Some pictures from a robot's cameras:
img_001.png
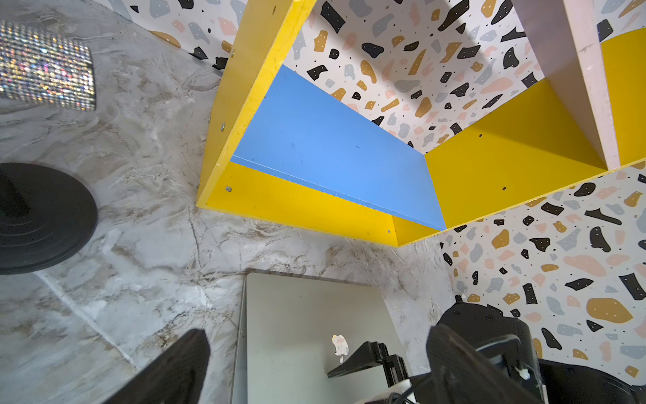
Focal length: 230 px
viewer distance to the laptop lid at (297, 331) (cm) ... 35.9
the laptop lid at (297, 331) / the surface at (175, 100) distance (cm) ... 41.9
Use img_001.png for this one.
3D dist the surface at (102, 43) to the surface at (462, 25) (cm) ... 64.2
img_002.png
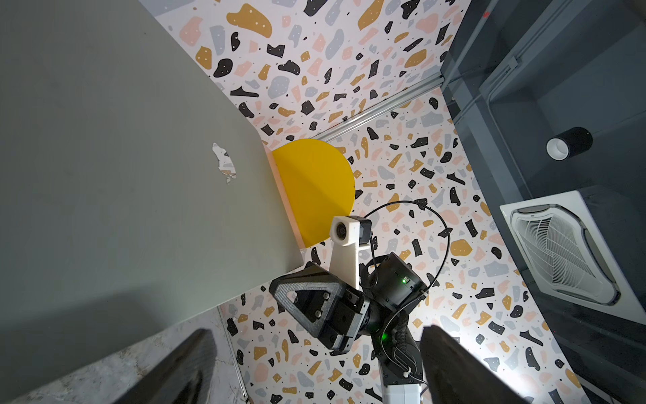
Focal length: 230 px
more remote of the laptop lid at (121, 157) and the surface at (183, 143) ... surface at (183, 143)
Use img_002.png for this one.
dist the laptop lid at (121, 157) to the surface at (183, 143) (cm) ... 5.2
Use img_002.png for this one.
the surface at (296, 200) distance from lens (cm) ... 42.9
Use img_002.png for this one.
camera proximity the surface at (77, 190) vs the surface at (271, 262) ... surface at (77, 190)
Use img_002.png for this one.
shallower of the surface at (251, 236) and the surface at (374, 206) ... surface at (251, 236)
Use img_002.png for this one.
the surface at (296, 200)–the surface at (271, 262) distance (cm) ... 20.3
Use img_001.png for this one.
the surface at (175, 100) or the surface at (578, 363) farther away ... surface at (578, 363)
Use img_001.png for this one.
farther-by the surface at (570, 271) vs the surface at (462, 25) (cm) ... 13.3
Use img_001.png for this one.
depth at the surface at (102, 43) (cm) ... 35.6
